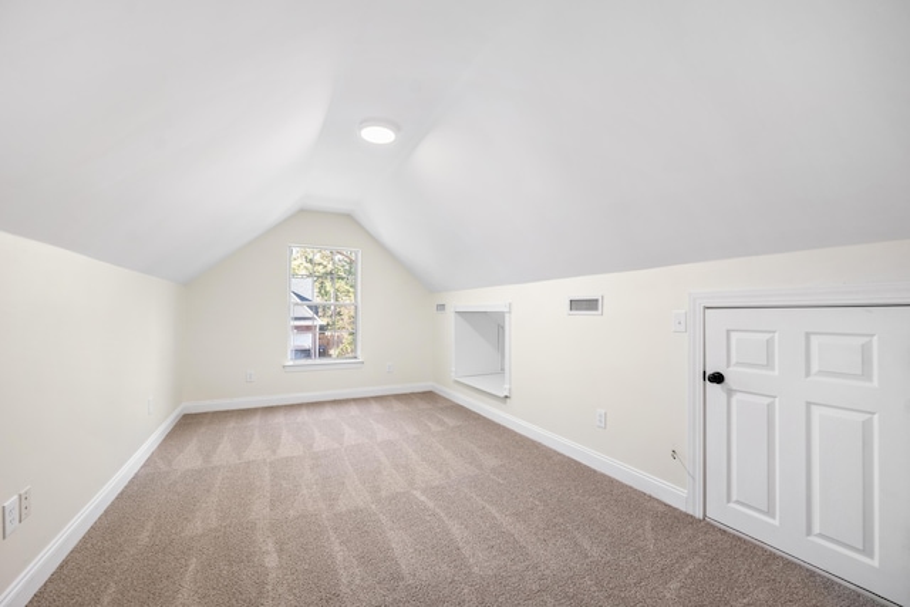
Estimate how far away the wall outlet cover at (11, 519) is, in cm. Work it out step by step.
Endpoints: (16, 494), (4, 539)
Actual size ≈ 17.1 cm
Size in pixels = √((16 - 4)² + (539 - 494)²) = 47 px
Focal length ≈ 400 px
Depth = focal length · actual size / size in pixels = 400 · 17.1 / 47 = 145.5 cm
